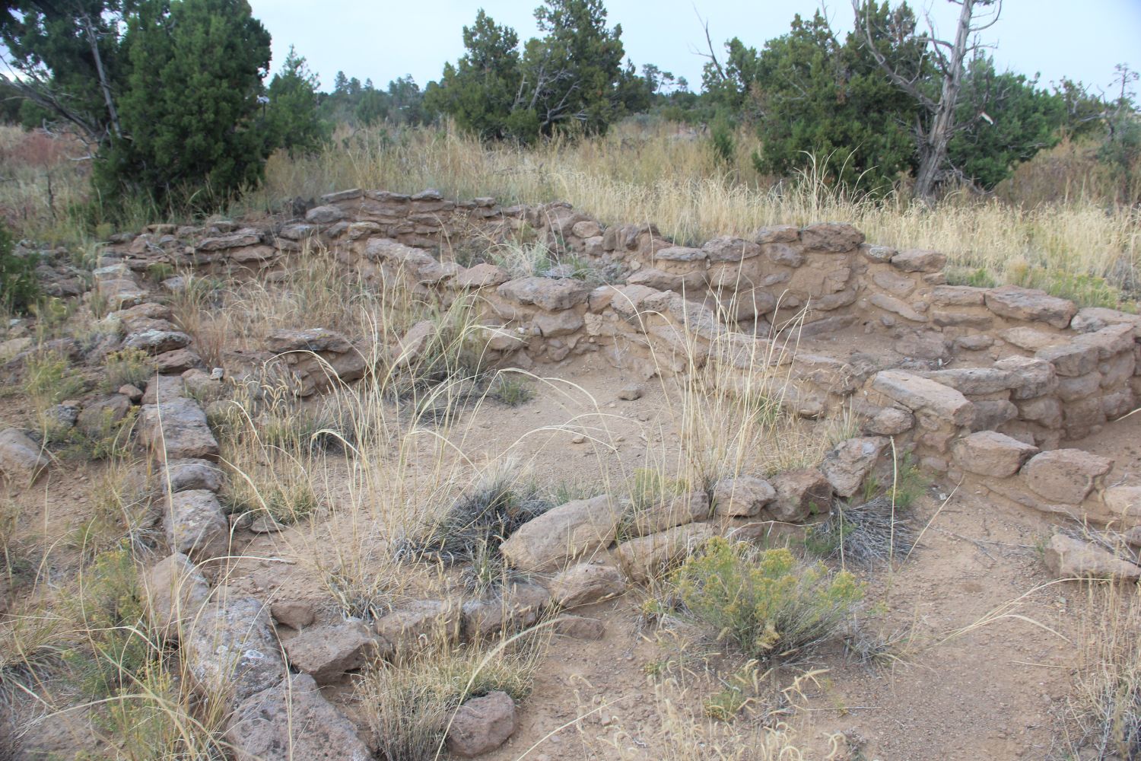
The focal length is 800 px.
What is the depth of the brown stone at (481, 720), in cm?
238.1
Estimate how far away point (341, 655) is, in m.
2.588
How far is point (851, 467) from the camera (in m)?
3.840
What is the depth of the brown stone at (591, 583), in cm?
302.3
